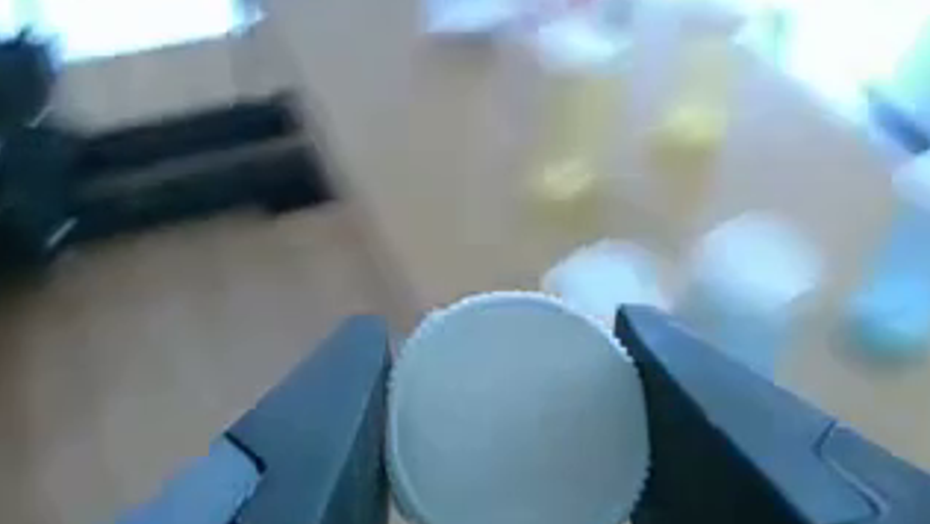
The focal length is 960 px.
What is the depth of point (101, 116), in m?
0.60
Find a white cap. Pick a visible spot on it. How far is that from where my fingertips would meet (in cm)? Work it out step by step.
Where the fingertips would meet: at (508, 347), depth ≈ 10.9 cm
White cap: at (519, 451), depth ≈ 8.9 cm
Forward = object depth - fingertip depth = 8.9 - 10.9 = -2.0 cm
Right of the fingertips ≈ -0.1 cm
Down from the fingertips ≈ 0.7 cm
Straight-line distance = √(forward² + right² + down²) = √((-2.0)² + (-0.1)² + 0.7²) = 2.1 cm
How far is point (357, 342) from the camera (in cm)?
9.5
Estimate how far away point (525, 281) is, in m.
0.30
